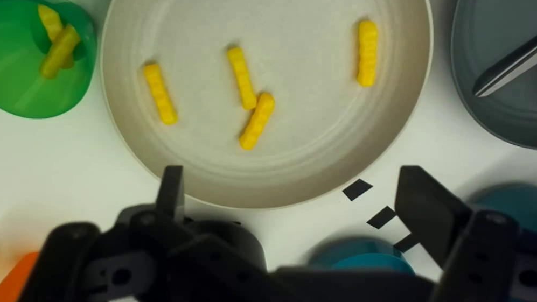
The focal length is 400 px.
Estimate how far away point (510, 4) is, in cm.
31.0
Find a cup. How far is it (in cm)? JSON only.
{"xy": [8, 71], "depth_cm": 27.3}
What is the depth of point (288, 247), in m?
0.427
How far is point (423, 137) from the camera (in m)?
0.370
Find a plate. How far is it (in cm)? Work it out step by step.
Location: (296, 4)
Opposite edges: (100, 71), (428, 71)
Apparent span = 428 - 100 = 328 px
Real span: about 24.6 cm
Distance from the camera = focal length * real span / apparent span = 400 * 24.6 / 328 = 30.0 cm
